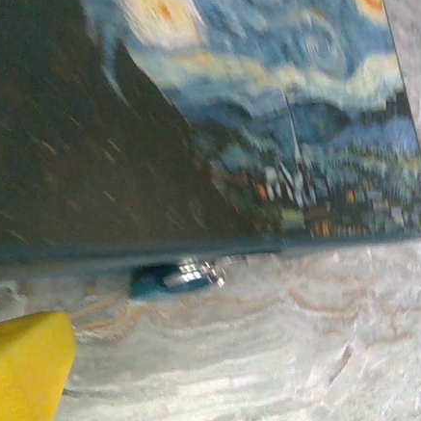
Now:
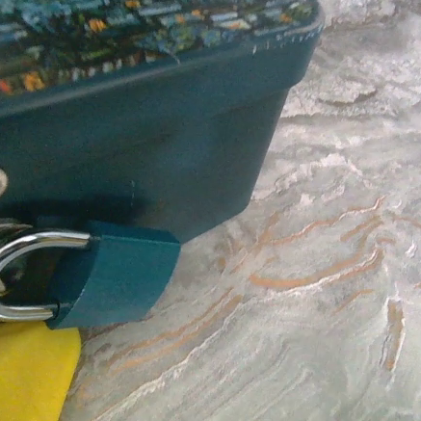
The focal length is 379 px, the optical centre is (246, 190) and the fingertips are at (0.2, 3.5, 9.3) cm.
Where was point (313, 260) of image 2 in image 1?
[323, 298]
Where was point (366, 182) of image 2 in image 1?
[371, 265]
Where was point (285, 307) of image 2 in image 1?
[298, 318]
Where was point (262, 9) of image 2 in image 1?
[411, 211]
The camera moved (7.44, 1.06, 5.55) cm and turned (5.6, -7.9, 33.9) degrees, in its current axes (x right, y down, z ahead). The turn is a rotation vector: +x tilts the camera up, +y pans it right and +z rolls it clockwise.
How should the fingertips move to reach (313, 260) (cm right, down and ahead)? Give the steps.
Match in image 1: (323, 298)
Lens distortion: small
Without the rotation = (323, 298) rotated by (-5.6, 7.9, -33.9) degrees = (442, 261)
Parallax in x = 442 - 313 = 129 px
Pixels from centre = 442 - 246 = 196 px
Depth = (focal length × move right - pixels from centre × move ahead) / parallax = (379 × 7.44 - 196 × 5.55) / 129 = (2819.76 - 1087.8) / 129 = 1731.96 / 129 = 13.4 cm
Right of the camera = (x - centre x) × depth / focal length = (313 - 246) × 13.4 / 379 = 2.4 cm
Down from the camera = (y - centre y) × depth / focal length = (260 - 190) × 13.4 / 379 = 2.5 cm
From the fingertips = (right, down, depth) - fingertips = (2.4, 2.5, 13.4) - (0.2, 3.5, 9.3) = (2.2, -1.0, 4.1) cm
If I closed now, would that point be between the fingertips? no
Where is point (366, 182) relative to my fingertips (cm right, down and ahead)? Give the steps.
Match in image 1: (371, 265)
Lens distortion: small
Without the rotation = (371, 265) rotated by (-5.6, 7.9, -33.9) degrees = (465, 202)
Parallax in x = 465 - 366 = 99 px
Pixels from centre = 465 - 246 = 219 px
Depth = (focal length × move right - pixels from centre × move ahead) / parallax = (379 × 7.44 - 219 × 5.55) / 99 = (2819.76 - 1215.45) / 99 = 1604.31 / 99 = 16.2 cm
Right of the camera = (x - centre x) × depth / focal length = (366 - 246) × 16.2 / 379 = 5.1 cm
Down from the camera = (y - centre y) × depth / focal length = (182 - 190) × 16.2 / 379 = -0.3 cm
From the fingertips = (right, down, depth) - fingertips = (5.1, -0.3, 16.2) - (0.2, 3.5, 9.3) = (4.9, -3.8, 6.9) cm
If I closed now, would that point be between the fingertips? no
